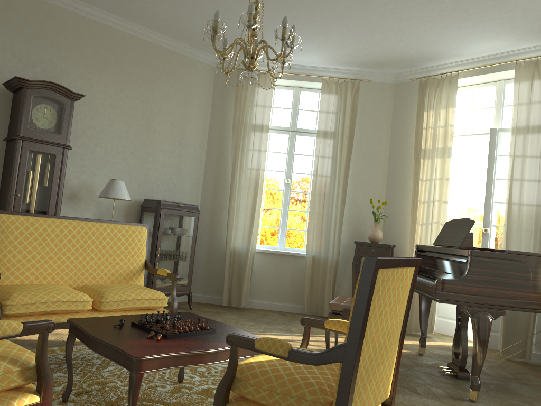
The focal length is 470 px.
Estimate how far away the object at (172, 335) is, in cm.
283.2
